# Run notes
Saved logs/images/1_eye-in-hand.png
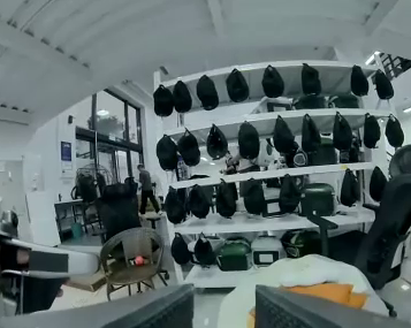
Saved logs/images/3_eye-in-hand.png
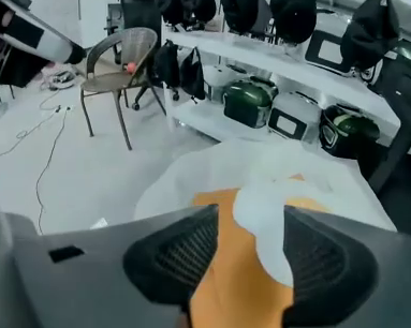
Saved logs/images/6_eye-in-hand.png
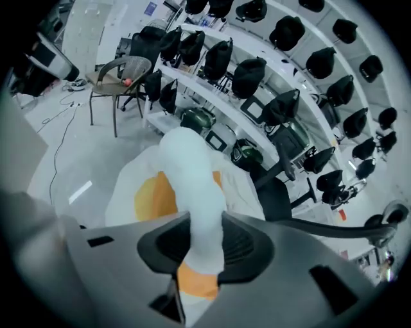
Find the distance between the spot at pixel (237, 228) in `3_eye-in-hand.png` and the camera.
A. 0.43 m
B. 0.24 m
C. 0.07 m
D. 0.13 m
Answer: A. 0.43 m
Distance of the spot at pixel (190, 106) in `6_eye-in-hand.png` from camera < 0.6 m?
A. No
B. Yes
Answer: A. No
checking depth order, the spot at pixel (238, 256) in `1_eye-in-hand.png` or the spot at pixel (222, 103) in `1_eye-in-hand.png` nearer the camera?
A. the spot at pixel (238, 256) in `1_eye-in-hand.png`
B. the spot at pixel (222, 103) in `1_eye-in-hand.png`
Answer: A. the spot at pixel (238, 256) in `1_eye-in-hand.png`
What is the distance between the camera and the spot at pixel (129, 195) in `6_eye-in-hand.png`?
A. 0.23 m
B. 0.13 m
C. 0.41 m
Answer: C. 0.41 m
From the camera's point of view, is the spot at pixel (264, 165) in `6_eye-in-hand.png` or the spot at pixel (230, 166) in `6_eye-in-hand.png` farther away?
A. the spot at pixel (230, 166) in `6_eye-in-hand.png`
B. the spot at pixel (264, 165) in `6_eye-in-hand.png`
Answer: B. the spot at pixel (264, 165) in `6_eye-in-hand.png`
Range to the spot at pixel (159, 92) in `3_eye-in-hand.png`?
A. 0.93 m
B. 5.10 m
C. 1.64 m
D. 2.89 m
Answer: C. 1.64 m
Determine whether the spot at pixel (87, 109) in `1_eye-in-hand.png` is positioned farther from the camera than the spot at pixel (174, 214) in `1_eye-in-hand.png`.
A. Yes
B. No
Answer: A. Yes
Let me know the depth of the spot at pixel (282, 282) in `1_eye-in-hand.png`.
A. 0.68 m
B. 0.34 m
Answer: A. 0.68 m
